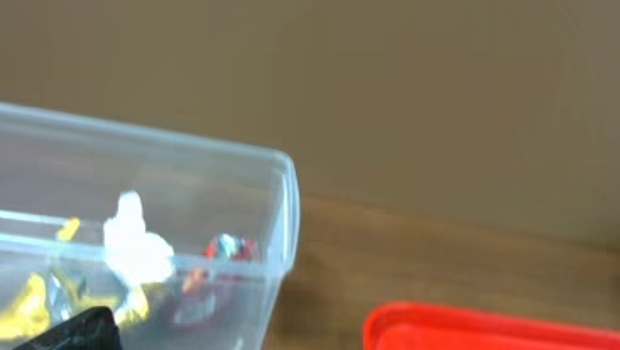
How far away does point (507, 105) sit from the point where this was shot? A rough figure will do.
Answer:
Maybe 59 cm.
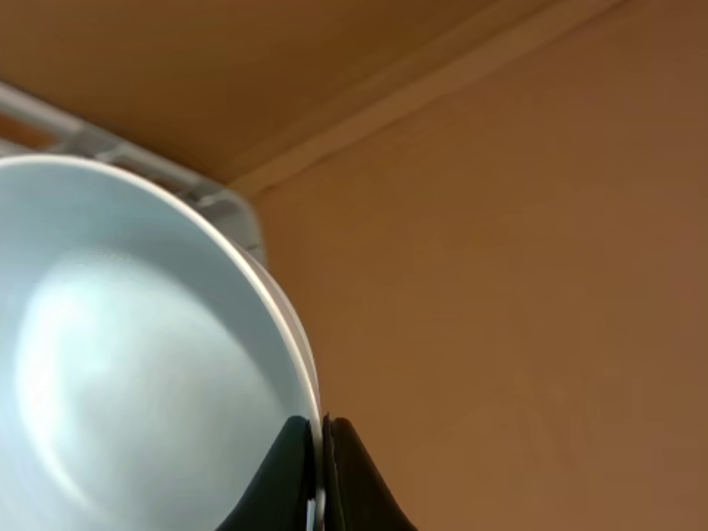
How far away does point (612, 58) sit from the point where this was shot? A rough figure will do.
Answer:
Maybe 40 cm.
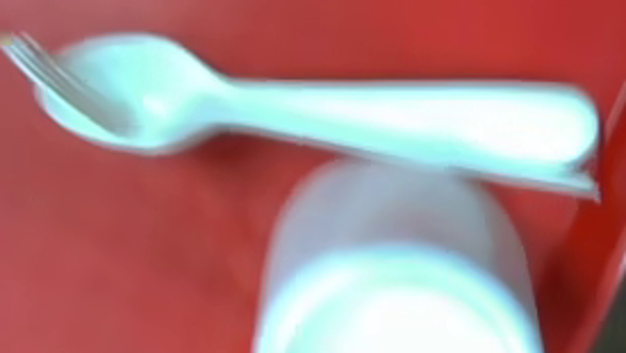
How far away does point (438, 181) sit from the point where this was shot? A rough figure will do.
Answer:
Maybe 20 cm.
